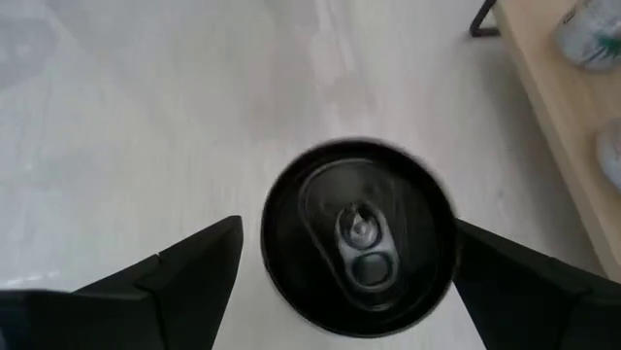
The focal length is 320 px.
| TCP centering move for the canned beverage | 188 mm right / 72 mm up |
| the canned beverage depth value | 228 mm |
